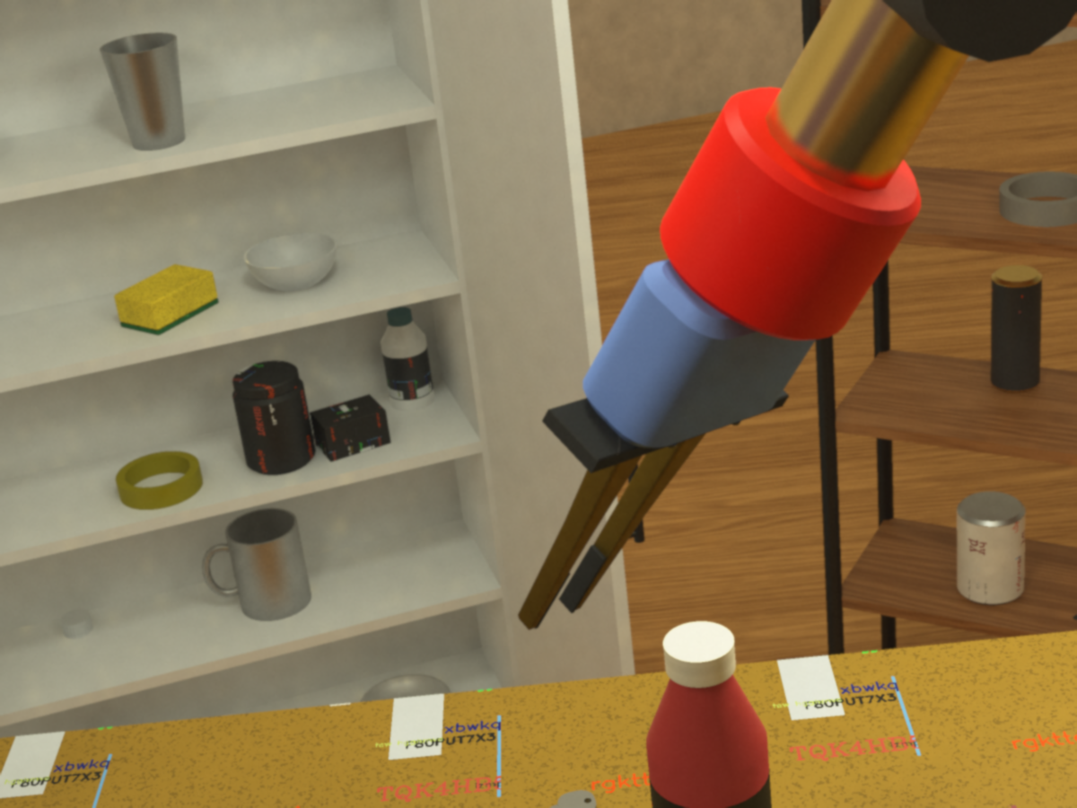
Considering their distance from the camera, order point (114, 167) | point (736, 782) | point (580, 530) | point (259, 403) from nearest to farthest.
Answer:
1. point (580, 530)
2. point (736, 782)
3. point (114, 167)
4. point (259, 403)

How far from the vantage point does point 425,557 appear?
2.27 metres

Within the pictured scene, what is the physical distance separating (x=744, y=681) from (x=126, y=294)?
1.15 m

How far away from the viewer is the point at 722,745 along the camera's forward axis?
0.76m

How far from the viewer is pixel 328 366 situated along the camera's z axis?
220.7cm

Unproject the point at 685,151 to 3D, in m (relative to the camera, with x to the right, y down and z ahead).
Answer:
(0.350, -0.602, 4.244)

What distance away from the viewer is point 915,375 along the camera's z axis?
6.649ft

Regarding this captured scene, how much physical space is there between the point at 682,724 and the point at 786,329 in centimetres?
28.4

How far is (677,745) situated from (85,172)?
125.8 centimetres

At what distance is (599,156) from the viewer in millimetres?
4276

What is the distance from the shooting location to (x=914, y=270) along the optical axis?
11.382ft

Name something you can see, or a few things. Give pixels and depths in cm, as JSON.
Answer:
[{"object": "bottle", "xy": [705, 728], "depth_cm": 75.4}]

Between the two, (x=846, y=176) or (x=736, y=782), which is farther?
(x=736, y=782)

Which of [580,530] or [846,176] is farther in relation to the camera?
[580,530]

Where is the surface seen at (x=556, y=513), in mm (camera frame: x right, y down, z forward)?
(19, 117, 1900)

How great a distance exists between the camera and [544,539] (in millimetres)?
1970

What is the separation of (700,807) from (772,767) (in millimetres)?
187

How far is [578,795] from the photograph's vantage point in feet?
3.06
